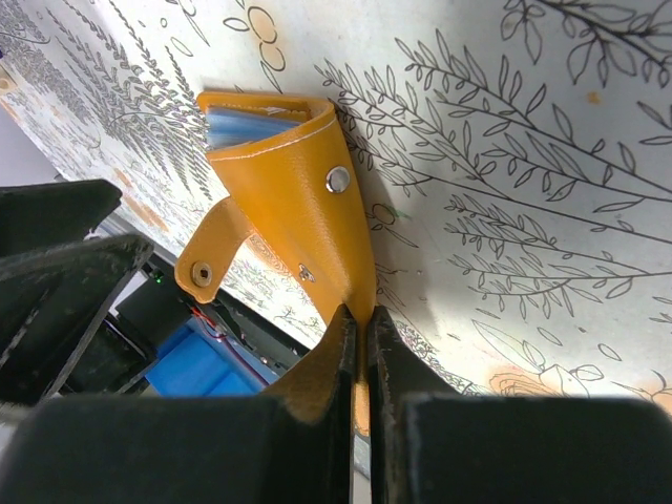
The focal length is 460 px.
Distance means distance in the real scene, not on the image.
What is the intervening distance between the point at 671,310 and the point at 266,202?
0.095 m

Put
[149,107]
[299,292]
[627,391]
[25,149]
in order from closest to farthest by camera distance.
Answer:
[627,391] → [149,107] → [299,292] → [25,149]

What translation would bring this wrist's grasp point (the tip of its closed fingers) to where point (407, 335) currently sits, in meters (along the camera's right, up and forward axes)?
(0.020, -0.014, 0.037)

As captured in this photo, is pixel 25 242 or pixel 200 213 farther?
pixel 200 213

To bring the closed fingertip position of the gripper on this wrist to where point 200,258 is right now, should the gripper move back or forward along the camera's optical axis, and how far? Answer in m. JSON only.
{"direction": "forward", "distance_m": 0.022}

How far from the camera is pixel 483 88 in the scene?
0.266 feet

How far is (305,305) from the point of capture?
255 mm

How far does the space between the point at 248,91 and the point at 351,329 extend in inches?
3.04

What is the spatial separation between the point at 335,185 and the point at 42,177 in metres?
0.695

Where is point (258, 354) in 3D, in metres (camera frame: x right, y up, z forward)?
(-0.079, -0.105, 0.472)

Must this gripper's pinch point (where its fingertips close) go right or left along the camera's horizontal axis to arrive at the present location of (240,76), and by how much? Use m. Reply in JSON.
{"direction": "left", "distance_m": 0.037}

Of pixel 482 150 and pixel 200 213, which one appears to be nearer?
pixel 482 150

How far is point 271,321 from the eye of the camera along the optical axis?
1.132 feet

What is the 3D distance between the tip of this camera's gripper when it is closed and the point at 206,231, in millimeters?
65

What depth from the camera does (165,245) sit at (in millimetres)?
429

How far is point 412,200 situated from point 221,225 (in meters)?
0.079

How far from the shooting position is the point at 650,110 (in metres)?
0.064

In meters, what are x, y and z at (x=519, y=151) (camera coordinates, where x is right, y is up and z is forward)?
(0.035, 0.019, 0.085)

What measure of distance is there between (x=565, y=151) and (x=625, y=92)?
0.049ft

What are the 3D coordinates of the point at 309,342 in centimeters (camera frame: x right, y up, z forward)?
(-1.8, -6.2, 31.3)

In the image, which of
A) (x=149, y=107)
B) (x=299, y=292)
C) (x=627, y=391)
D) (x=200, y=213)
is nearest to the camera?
(x=627, y=391)

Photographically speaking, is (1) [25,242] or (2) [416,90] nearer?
(2) [416,90]

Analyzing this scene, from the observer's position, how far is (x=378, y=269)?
16.1 cm

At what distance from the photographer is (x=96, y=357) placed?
0.436 metres

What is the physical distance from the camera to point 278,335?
37.9 centimetres

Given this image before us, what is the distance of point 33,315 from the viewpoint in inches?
7.12

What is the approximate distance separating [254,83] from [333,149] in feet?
0.129
